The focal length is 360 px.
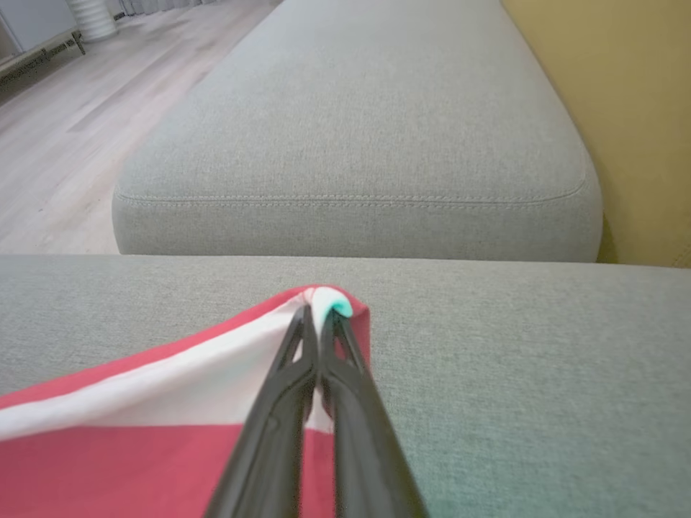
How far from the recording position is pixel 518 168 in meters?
0.35

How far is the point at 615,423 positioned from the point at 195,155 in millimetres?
424

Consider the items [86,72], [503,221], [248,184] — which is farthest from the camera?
[86,72]

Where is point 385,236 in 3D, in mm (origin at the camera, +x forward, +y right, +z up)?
(355, 38, 22)

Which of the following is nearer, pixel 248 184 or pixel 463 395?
pixel 463 395

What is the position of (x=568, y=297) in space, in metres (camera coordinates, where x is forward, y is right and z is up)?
(0.212, 0.128, -0.022)

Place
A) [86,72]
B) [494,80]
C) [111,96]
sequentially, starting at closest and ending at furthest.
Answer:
[494,80], [111,96], [86,72]

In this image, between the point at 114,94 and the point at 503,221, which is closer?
the point at 503,221

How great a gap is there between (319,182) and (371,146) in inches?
2.60

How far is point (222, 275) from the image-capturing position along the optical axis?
23.9cm

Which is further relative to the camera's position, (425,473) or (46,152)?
(46,152)

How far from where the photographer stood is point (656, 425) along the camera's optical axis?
0.492ft

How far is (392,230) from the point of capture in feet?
1.16

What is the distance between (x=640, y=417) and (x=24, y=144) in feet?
6.53

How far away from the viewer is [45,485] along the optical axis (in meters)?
0.13

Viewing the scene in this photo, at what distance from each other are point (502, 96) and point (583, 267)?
27.2 cm

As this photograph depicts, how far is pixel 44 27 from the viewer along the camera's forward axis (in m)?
2.00

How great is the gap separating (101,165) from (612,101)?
1382 mm

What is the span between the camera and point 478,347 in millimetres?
182

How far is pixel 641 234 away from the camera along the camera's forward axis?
1.212 feet

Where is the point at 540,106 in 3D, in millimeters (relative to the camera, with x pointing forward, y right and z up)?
(421, 216, 168)

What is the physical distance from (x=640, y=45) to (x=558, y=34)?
0.23 metres

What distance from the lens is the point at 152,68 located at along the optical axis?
187.7cm
